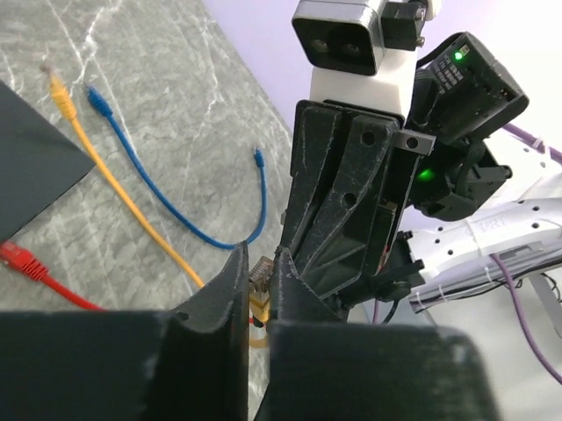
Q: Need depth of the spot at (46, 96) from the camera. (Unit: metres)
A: 0.324
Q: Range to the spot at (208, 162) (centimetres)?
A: 47.3
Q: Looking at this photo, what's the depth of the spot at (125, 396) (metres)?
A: 0.029
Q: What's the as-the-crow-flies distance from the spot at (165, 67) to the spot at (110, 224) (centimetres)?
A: 28.5
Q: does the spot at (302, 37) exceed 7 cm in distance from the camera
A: yes
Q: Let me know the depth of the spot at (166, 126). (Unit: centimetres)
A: 43.8
